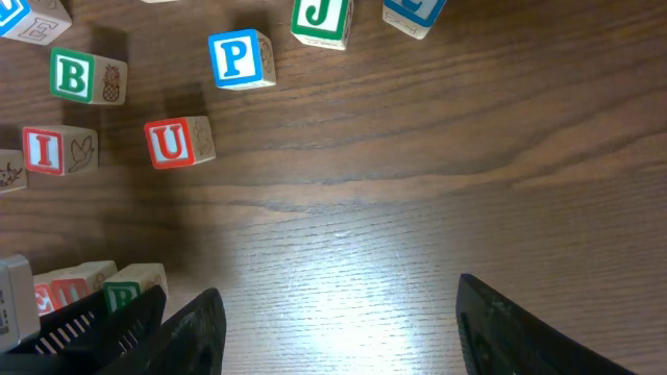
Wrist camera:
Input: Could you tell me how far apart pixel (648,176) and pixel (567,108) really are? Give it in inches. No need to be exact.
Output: 3 inches.
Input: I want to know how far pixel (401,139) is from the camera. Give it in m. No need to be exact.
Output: 0.22 meters.
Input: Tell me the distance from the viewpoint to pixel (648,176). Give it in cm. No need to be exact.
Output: 21 centimeters.
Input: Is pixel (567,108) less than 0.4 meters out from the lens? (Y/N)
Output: Y.
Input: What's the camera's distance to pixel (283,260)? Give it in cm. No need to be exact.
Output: 25 centimeters.
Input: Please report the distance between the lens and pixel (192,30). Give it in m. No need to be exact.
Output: 0.23 meters.
